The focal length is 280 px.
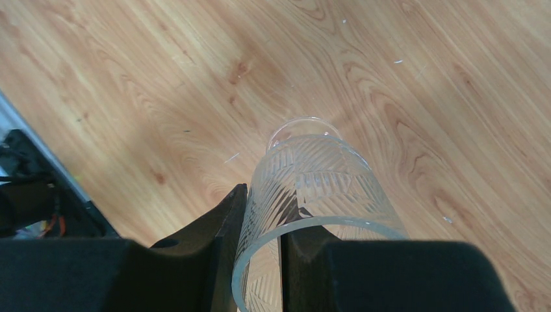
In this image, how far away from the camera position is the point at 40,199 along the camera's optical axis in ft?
1.204

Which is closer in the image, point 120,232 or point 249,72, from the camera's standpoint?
point 249,72

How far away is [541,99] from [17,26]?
59.3 centimetres

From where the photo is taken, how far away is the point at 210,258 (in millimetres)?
65

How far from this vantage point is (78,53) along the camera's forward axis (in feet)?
1.146

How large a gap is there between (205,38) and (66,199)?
0.303m

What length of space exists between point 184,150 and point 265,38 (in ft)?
0.529

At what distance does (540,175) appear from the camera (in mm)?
252

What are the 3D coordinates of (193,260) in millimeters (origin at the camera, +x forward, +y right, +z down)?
(52, -15, 20)

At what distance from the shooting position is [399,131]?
27.5 cm

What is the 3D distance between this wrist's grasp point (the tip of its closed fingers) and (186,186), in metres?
0.225

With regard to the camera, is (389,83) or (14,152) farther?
(14,152)

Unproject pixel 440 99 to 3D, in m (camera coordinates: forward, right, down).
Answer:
(0.260, 0.157, -0.052)

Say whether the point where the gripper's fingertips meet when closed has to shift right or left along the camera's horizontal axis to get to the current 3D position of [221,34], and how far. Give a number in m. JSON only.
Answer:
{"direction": "left", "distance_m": 0.049}

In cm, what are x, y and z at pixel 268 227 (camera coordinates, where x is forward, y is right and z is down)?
(9.0, -0.1, 2.4)

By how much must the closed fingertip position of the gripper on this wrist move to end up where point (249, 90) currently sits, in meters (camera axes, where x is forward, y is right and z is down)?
(0.154, -0.019, -0.089)

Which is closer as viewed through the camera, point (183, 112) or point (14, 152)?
point (183, 112)

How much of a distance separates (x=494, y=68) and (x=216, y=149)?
0.284 m

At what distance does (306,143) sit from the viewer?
12.8 centimetres

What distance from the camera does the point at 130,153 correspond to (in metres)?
0.361

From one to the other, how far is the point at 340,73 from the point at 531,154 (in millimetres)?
187

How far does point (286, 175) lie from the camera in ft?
0.355

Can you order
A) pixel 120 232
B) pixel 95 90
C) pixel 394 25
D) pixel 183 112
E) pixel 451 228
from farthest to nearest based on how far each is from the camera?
pixel 120 232, pixel 95 90, pixel 183 112, pixel 451 228, pixel 394 25

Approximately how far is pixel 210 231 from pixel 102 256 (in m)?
0.052

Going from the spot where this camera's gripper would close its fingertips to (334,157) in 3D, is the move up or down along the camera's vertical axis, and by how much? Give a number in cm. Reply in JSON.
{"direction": "up", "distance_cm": 1.8}

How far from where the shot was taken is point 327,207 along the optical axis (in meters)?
0.089

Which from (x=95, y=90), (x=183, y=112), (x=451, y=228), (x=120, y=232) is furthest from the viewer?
(x=120, y=232)
